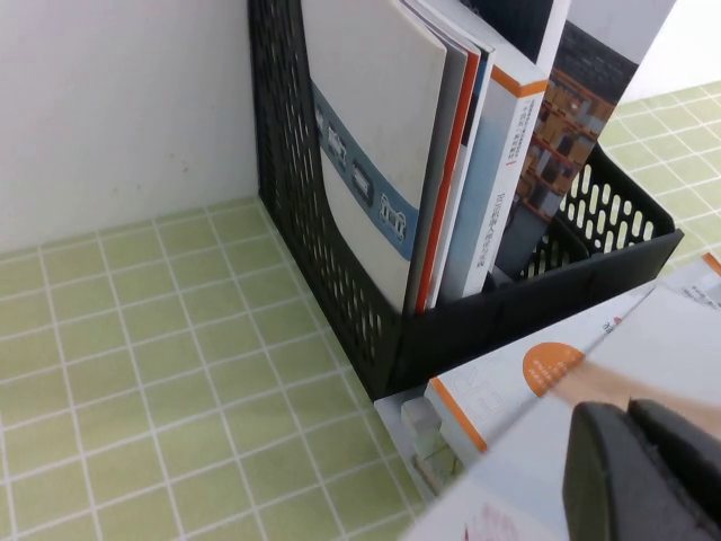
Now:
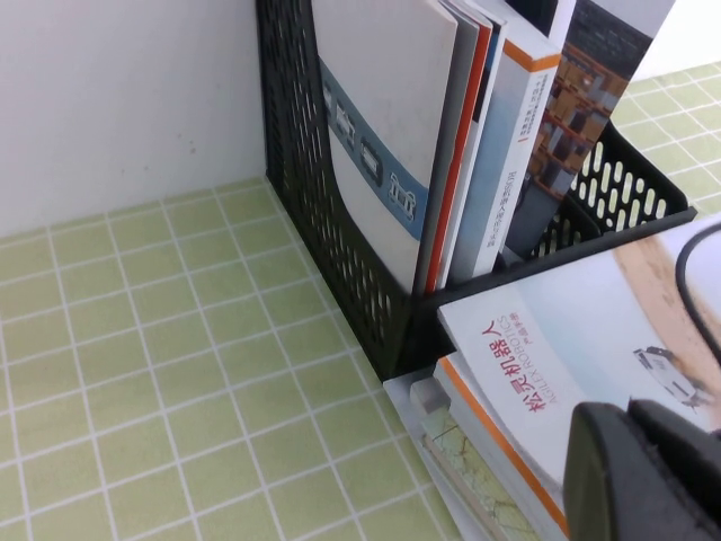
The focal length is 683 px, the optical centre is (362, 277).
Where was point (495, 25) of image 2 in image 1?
[483, 52]
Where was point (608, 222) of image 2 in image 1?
[597, 243]
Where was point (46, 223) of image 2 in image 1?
[38, 242]
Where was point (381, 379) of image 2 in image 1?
[372, 398]
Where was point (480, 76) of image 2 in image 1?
[468, 101]
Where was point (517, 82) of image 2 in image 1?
[505, 107]
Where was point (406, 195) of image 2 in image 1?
[396, 216]
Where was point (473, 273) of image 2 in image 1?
[463, 293]
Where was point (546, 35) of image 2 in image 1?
[534, 61]
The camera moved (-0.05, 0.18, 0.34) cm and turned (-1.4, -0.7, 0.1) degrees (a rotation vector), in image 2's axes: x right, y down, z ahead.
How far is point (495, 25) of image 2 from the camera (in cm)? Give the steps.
Same point in image 1: (483, 52)
Lens distortion: small
With the camera's turn undone = (483, 52) rotated by (1.4, 0.7, -0.1) degrees = (492, 33)
Parallax in y = 33 - 25 = 8 px, too small to triangulate
Depth ≈ 30.4 cm
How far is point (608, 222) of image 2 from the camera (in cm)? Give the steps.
Same point in image 1: (597, 243)
Lens distortion: small
With the camera's turn undone = (597, 243) rotated by (1.4, 0.7, -0.1) degrees = (607, 226)
Parallax in y = 226 - 222 = 4 px, too small to triangulate
Depth ≈ 62.2 cm
